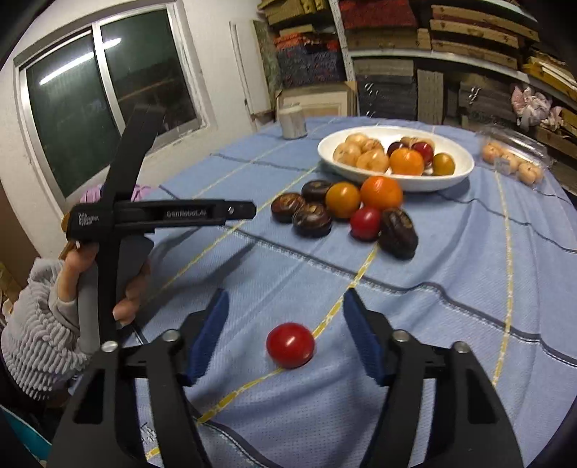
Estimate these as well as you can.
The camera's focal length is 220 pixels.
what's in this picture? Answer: A table covered in blue cloth with yellow stripes holds loose round produce and a full white bowl, with a hand holding a black device at the left and black gripper jaws at the bottom.
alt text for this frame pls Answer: A hand holds a black gripper device over a table with a blue cloth, scattered produce and a white bowl.
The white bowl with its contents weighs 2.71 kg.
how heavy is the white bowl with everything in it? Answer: It weighs 2.71 kg with its contents.
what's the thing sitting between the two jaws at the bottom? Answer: It's a small, round, shiny red item that looks like a tomato.
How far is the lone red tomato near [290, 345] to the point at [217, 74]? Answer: 163.7 centimetres.
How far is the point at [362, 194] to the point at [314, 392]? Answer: 18.6 centimetres.
